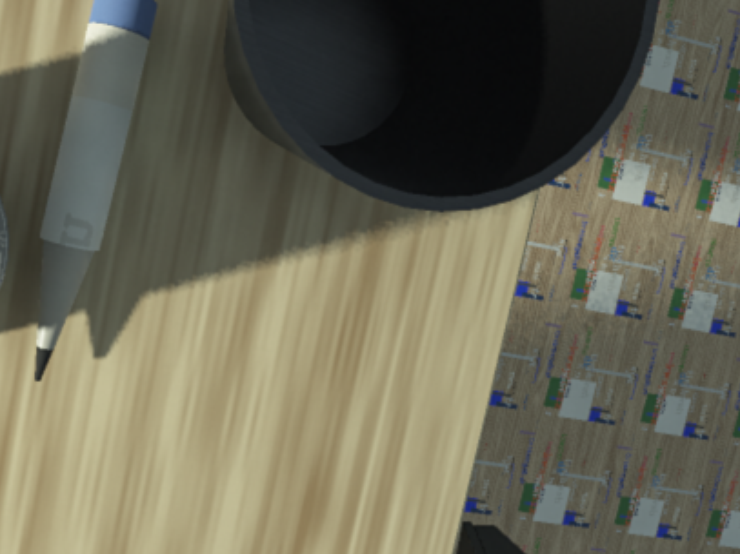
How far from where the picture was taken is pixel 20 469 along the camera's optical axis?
0.235m

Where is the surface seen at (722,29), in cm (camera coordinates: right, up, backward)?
(49.5, 35.6, -123.8)

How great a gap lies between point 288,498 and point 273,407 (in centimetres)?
3.3

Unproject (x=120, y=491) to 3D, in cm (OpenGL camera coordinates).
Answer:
(-8.1, -7.0, -24.6)

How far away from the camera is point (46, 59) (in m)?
0.222

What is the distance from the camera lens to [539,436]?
4.035 feet

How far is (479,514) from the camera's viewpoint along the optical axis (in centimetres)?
121.5

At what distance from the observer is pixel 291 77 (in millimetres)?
244

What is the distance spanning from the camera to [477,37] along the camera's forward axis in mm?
226

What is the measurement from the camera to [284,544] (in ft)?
0.879

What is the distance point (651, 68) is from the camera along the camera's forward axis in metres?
1.209
